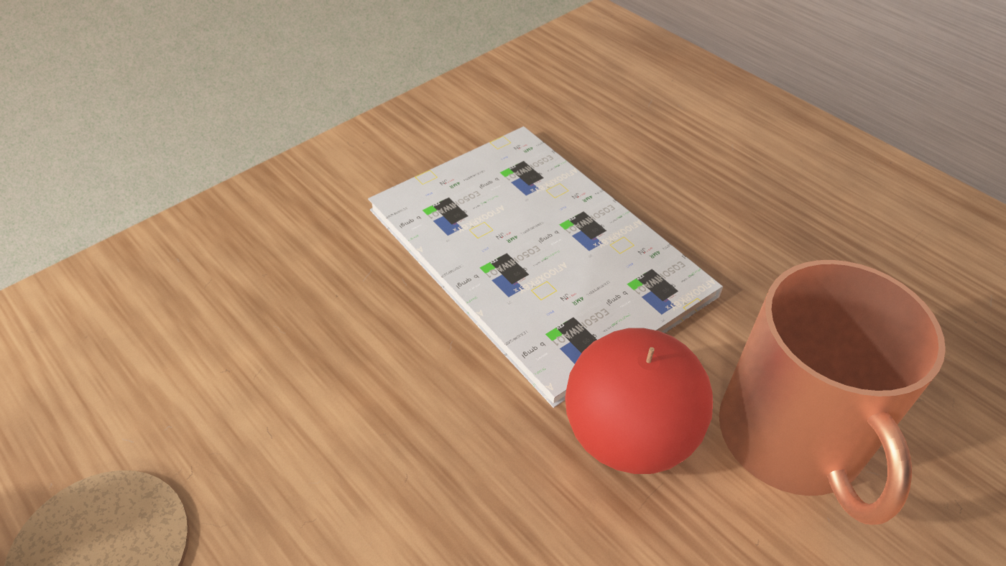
As far as I can tell, the surface at (x=736, y=350) is nineteen inches from the camera.
The distance from the camera to the surface at (x=119, y=90) is eighty-seven inches.
A straight line from the surface at (x=736, y=350) to the surface at (x=185, y=345) would be fourteen inches long.
Behind the mug at (x=817, y=413), at a greater camera distance, sits the book at (x=540, y=255), by six inches.
Of the surface at (x=171, y=533) and the surface at (x=185, y=345), the more distant from the viewpoint is the surface at (x=185, y=345).
